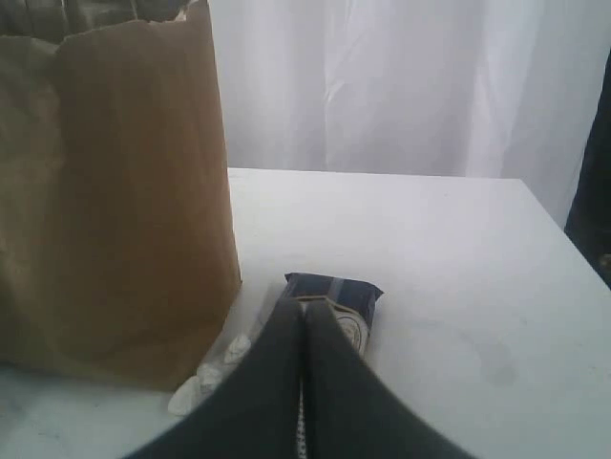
Is the spot at x=192, y=229 less than 810 millimetres out from the lens? Reply YES or NO.
=> YES
How far from the camera would you say the spot at x=510, y=159 is?
=> About 755 millimetres from the camera.
How far away does the spot at x=471, y=415 sit from the point where this was shot?
=> I'd estimate 336 millimetres.
Estimate the distance from the camera to the spot at x=536, y=397.
=> Around 351 millimetres.
What's the depth of the spot at x=236, y=18 in this frame?
=> The depth is 737 millimetres.
